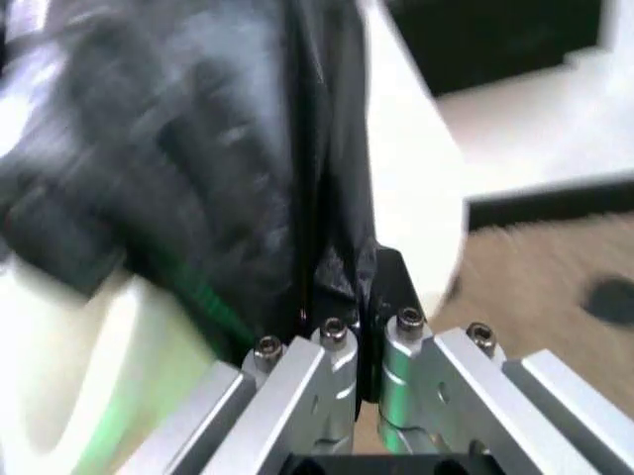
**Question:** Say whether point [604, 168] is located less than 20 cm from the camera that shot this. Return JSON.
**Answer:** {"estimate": false}

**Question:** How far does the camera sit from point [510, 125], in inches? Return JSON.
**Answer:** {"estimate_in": 17.3}

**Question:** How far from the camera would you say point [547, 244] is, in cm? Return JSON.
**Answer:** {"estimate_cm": 47.0}

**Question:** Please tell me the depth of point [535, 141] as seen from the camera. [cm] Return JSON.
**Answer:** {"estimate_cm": 44.1}

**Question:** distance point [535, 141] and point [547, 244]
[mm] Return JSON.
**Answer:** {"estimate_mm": 119}

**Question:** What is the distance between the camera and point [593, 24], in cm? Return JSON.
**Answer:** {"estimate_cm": 32.5}

